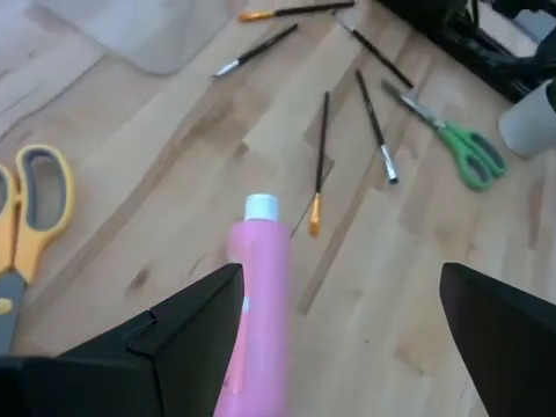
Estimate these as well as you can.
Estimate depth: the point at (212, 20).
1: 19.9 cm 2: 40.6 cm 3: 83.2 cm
2
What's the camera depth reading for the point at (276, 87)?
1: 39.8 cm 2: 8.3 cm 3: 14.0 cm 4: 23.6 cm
1
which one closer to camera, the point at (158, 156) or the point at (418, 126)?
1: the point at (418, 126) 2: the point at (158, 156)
2
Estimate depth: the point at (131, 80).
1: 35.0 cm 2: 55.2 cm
1
